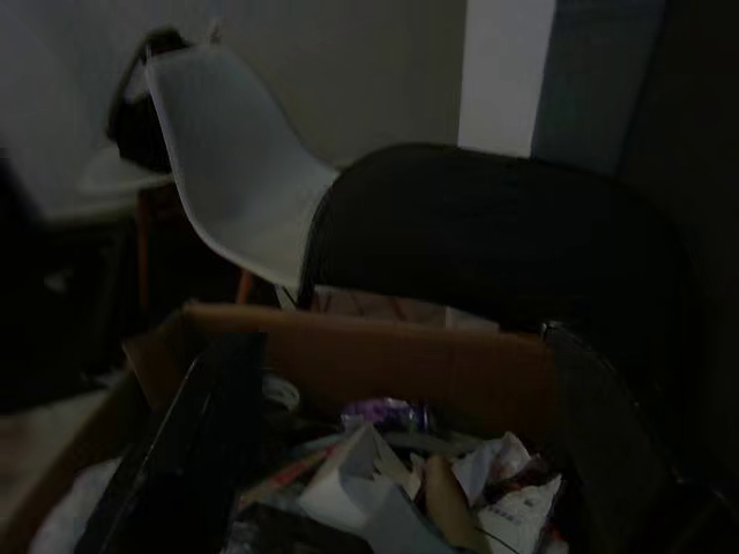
distance point (49,483) and point (245,526)
(Unit: inches) Tell me briefly. Answer: About 6.2in, straight-line.
Is point (334,217) or point (49,483) the nearer one? Tell me briefly. Answer: Point (49,483), by the look of it.
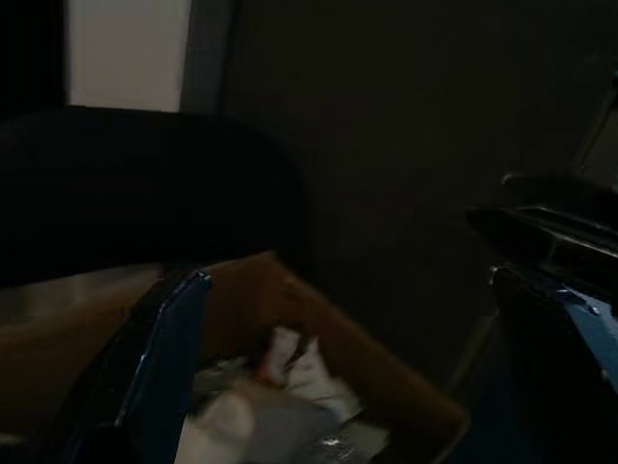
distance point (149,411) and point (605,391)
(Unit: inches) Tell me briefly. Answer: About 2.7in, straight-line.
Is point (224,4) or point (370,463) the nearer one? Tell me briefly. Answer: Point (370,463), by the look of it.
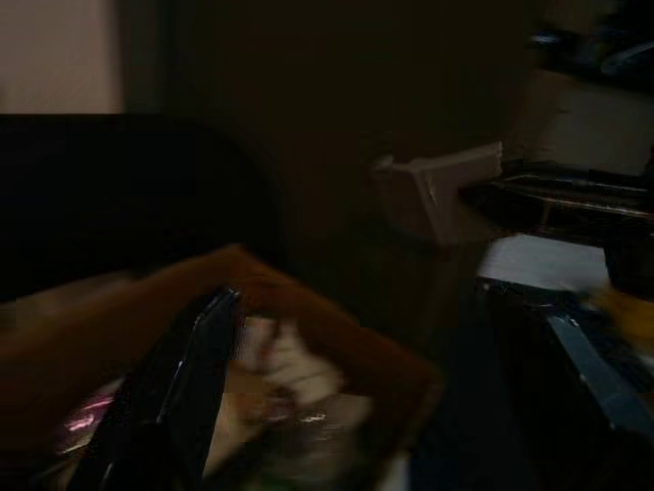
distance point (540,189) and point (520,165)
(Unit: inches) Tell me briefly. Answer: About 0.8in, straight-line.
Is point (269,383) or point (520,165) the nearer one? Tell me briefly. Answer: Point (520,165), by the look of it.
